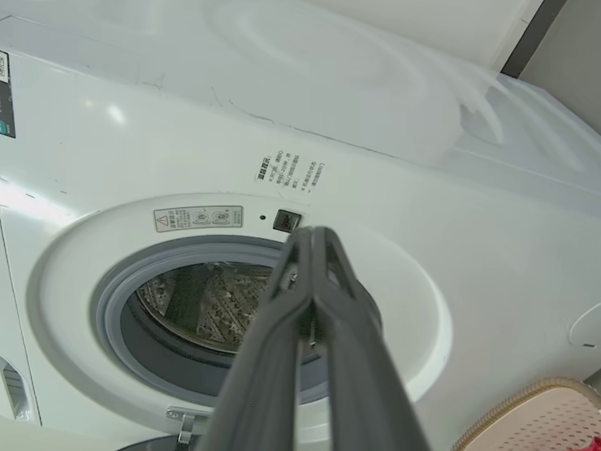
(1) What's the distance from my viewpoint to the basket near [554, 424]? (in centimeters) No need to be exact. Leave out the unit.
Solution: 50
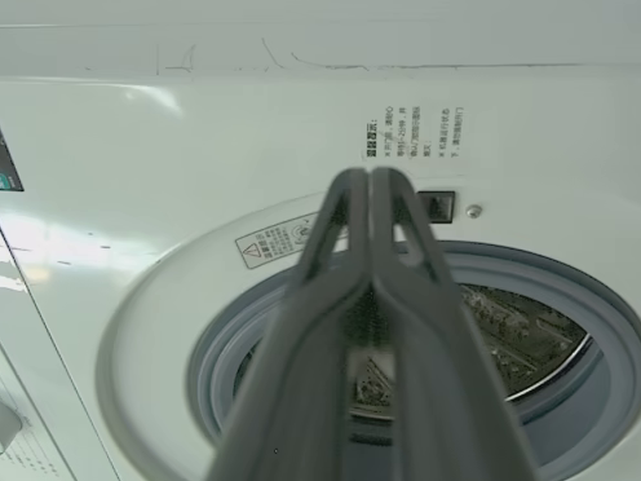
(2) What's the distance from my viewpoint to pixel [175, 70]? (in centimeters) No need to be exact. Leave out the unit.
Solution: 29
